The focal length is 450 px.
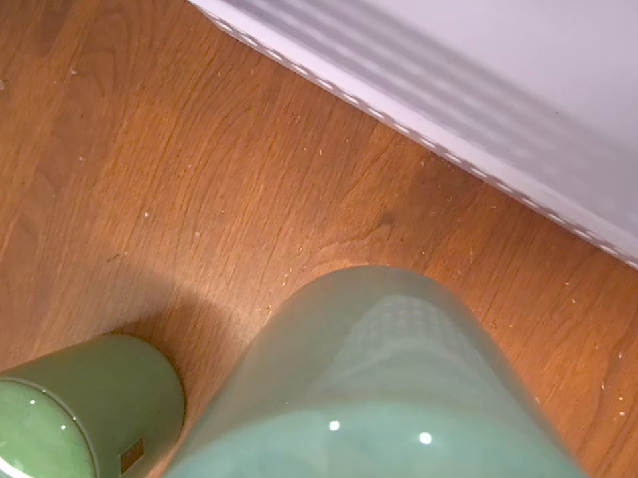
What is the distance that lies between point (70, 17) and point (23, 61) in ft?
0.118

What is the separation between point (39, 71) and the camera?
0.281 meters

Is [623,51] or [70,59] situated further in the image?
[70,59]

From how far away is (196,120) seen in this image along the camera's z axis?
10.47 inches

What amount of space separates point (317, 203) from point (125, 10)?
0.146 metres

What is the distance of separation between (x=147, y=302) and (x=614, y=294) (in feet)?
0.863

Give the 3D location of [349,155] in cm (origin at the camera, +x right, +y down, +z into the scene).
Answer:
(1.8, -4.3, 25.1)

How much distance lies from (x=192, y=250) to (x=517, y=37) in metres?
0.208

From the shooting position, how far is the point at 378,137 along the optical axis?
248 millimetres

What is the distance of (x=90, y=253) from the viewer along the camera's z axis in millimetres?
280

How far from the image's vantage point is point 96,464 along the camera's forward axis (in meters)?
0.195

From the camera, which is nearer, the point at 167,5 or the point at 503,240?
the point at 503,240

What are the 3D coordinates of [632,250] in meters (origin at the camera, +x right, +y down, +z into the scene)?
(0.114, 0.004, 0.150)

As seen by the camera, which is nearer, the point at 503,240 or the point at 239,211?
the point at 503,240

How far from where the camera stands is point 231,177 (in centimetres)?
26.3

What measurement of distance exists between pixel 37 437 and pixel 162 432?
0.066 m

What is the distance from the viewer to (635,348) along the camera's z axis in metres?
0.224

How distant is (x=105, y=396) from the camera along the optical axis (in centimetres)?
21.6

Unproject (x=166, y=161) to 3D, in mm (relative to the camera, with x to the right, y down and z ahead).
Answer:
(-84, -40, 270)

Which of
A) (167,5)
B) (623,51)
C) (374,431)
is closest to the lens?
(374,431)

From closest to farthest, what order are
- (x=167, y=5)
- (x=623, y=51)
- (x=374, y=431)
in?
(x=374, y=431), (x=623, y=51), (x=167, y=5)

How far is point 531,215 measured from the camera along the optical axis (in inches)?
9.15

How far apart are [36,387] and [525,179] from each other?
208mm
